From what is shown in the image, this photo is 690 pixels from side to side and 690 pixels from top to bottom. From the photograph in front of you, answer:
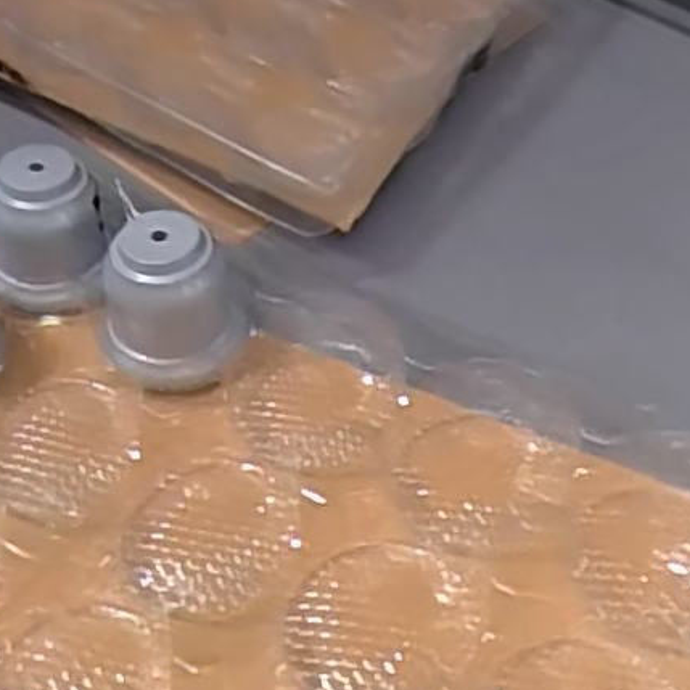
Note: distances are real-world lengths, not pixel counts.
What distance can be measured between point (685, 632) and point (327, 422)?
0.725 feet

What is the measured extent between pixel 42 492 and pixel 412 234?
33.4cm

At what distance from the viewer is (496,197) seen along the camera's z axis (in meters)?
0.792

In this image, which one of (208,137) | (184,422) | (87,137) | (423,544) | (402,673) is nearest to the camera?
(402,673)

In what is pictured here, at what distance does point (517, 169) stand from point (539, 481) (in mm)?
351

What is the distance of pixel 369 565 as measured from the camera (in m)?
0.526

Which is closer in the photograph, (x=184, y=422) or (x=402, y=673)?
(x=402, y=673)

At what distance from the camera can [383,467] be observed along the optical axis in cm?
56.6

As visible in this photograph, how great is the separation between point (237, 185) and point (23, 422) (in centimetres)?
22.2

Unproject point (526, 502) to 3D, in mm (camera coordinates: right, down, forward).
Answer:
(97, 84, 541)

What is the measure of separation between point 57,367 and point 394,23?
1.420 feet

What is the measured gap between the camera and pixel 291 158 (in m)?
0.661

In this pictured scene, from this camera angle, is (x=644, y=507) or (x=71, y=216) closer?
(x=644, y=507)

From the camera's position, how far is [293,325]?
631mm

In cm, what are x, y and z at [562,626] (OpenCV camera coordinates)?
(10.5, 13.5, 49.0)

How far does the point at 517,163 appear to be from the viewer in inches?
32.40

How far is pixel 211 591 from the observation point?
516 mm

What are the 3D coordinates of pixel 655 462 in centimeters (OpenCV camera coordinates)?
(16.8, 6.3, 54.5)

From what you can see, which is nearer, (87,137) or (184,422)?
(184,422)

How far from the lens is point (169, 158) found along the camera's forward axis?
2.352 feet

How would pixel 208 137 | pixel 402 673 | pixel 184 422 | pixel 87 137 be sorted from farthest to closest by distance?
pixel 87 137, pixel 208 137, pixel 184 422, pixel 402 673

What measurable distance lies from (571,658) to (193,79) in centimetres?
49.5

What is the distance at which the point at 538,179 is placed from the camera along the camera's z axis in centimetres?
81.6
